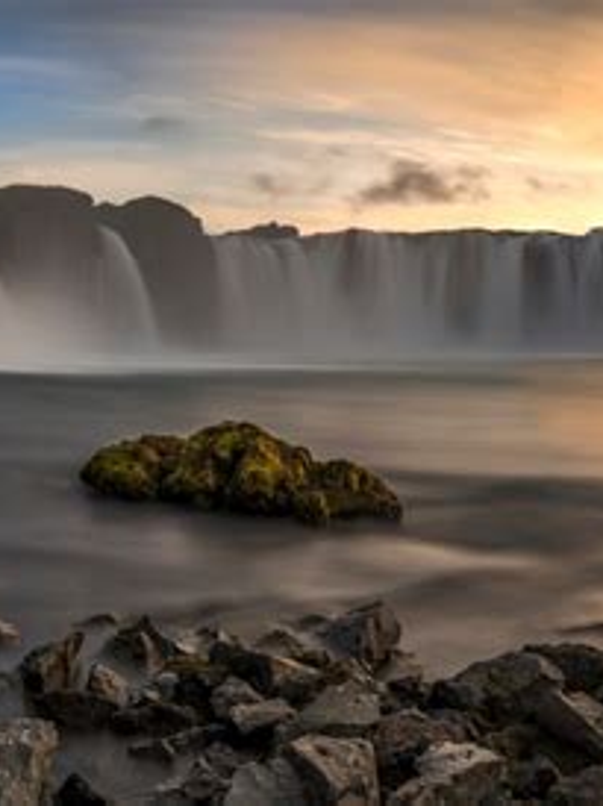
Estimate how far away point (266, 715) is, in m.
7.469
